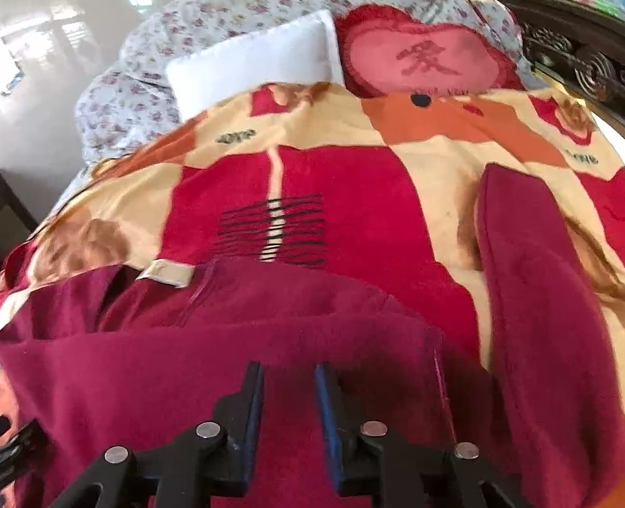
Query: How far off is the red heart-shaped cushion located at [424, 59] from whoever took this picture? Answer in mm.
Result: Roughly 515mm
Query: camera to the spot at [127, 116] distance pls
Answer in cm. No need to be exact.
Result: Roughly 67cm
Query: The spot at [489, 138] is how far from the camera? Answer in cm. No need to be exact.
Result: Roughly 29cm
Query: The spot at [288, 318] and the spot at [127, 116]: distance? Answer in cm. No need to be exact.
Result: Roughly 84cm
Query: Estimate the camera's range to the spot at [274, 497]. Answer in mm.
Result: Roughly 91mm
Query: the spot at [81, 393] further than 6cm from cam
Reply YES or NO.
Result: YES
